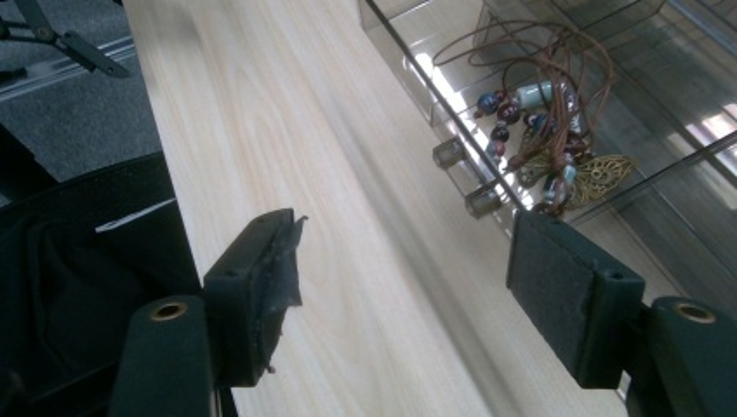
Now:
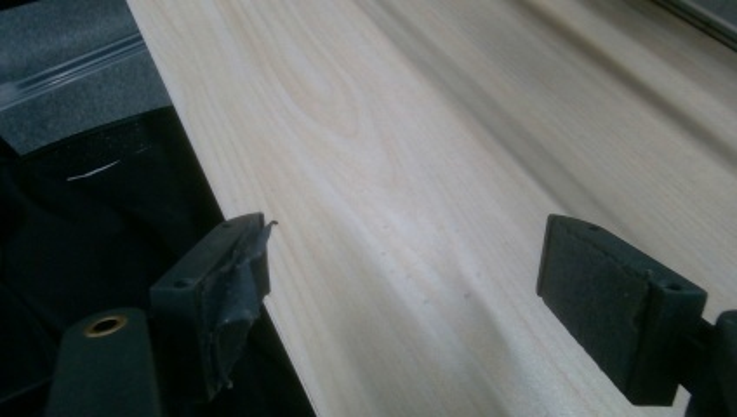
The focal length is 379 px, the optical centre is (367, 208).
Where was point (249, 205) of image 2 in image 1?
hidden
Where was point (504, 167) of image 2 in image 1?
[431, 327]
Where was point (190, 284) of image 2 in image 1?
on the gripper
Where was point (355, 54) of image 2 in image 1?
[333, 203]
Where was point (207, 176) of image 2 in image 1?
hidden
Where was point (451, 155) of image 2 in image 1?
[392, 311]
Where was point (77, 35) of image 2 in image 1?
[103, 20]
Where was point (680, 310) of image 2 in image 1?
on the gripper
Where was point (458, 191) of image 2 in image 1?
[392, 344]
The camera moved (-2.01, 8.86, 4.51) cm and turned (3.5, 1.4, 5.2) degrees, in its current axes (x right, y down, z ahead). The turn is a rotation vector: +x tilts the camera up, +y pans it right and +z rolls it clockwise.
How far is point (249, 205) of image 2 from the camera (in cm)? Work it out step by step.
Match in image 1: hidden, so can't triangulate
Depth ≈ 14.9 cm
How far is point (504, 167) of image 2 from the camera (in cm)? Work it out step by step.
Match in image 1: (431, 327)
Lens distortion: small
Without the rotation = (431, 327) rotated by (-3.5, -1.4, -5.2) degrees = (434, 346)
Disparity in y = 346 − 167 = 179 px
Pixels from centre = 346 − 208 = 138 px
Depth = (focal length × move down − pixels from centre × move ahead) / disparity = (379 × 8.86 − 138 × 4.51) / 179 = (3357.94 − 622.38) / 179 = 2735.56 / 179 = 15.3 cm
